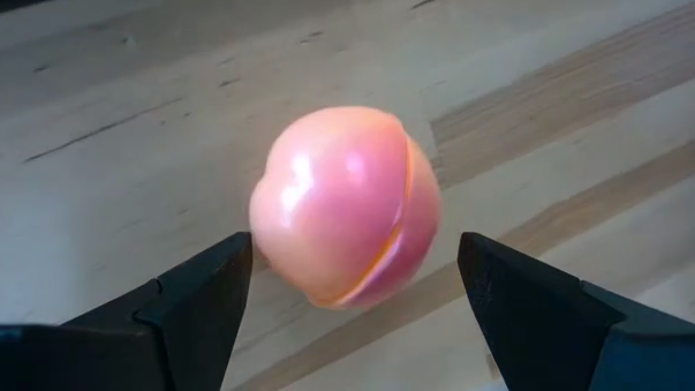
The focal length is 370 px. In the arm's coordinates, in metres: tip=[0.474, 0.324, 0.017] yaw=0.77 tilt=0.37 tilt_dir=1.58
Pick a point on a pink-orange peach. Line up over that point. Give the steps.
Pink-orange peach: at (345, 207)
Going straight down, the gripper lands at: (364, 252)
Gap right in the image ≈ -0.009 m
Gap up in the image ≈ 0.015 m
Image right, in the arm's axes = (cos(yaw), sin(yaw)) = (cos(0.77), sin(0.77)) = (0.718, 0.696)
Image up, in the arm's axes = (-sin(yaw), cos(yaw)) = (-0.696, 0.718)
Move = gap right × image right + gap up × image up = -0.009 × (0.718, 0.696) + 0.015 × (-0.696, 0.718) = (-0.017, 0.005) m
Goal = tip + move = (0.474, 0.324) + (-0.017, 0.005) = (0.457, 0.329) m
Distance to move = √((-0.017)² + 0.005²) = 0.018 m
Lined up before moving (within 0.02 m)? 0.018 < 0.02, so yes
